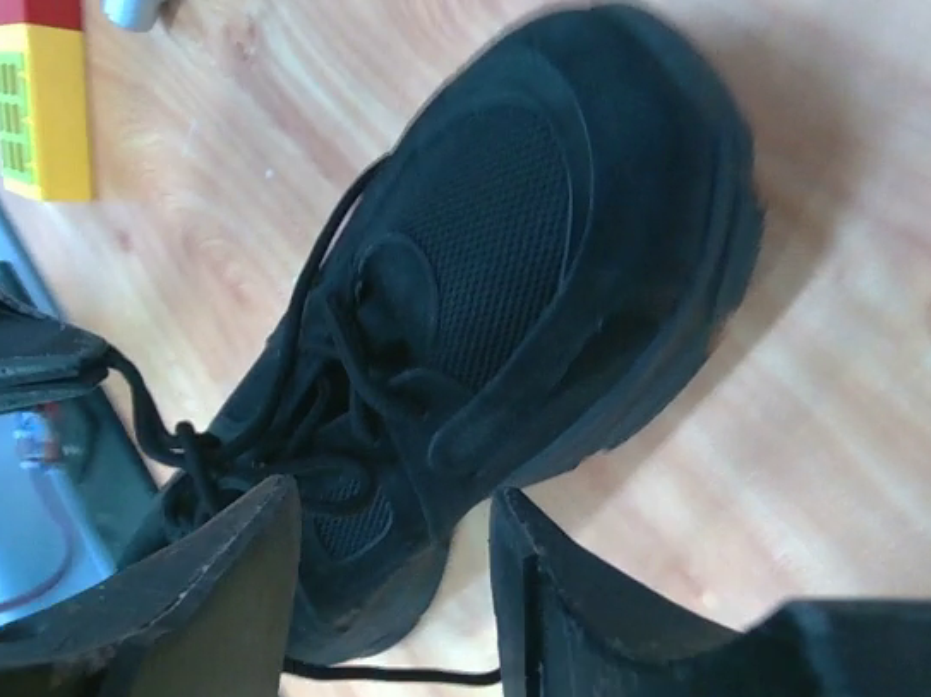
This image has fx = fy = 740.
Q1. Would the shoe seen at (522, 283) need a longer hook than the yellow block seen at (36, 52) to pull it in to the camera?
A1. no

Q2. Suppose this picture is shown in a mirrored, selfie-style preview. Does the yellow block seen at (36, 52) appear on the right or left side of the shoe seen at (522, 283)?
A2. right

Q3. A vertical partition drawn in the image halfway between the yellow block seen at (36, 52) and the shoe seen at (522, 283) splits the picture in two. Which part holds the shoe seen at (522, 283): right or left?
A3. right

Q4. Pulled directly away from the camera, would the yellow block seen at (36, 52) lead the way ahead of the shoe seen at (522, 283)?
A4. yes

